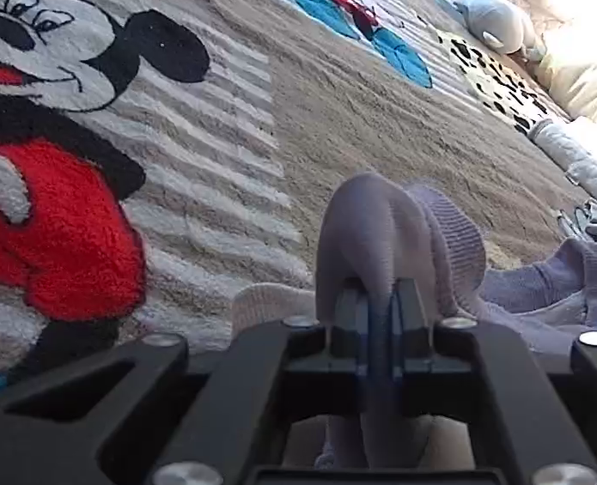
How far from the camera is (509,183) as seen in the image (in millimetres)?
533

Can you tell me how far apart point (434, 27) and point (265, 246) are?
70.9 cm

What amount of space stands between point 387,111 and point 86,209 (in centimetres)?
31.1

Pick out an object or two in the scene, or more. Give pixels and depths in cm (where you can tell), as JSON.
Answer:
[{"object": "pale lilac garment", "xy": [410, 235]}, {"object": "Mickey Mouse blanket", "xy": [32, 38], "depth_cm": 27.0}]

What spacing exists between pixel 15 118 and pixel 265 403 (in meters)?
0.193

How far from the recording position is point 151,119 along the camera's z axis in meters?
0.282

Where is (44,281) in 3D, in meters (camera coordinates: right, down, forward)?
(-0.079, 0.014, 0.188)

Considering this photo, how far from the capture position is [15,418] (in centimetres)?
7.1

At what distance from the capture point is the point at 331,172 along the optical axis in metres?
0.355

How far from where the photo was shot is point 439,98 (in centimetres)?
61.5

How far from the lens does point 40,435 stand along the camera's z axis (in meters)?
0.069

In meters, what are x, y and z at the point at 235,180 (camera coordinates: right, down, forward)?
(-0.029, -0.028, 0.294)

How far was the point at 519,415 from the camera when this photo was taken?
76mm

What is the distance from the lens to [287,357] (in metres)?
0.103

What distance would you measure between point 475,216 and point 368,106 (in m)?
0.113

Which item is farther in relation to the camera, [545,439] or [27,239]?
[27,239]

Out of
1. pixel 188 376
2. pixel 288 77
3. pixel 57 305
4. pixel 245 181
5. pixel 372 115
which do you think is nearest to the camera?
pixel 188 376

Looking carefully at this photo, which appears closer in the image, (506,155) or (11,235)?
(11,235)
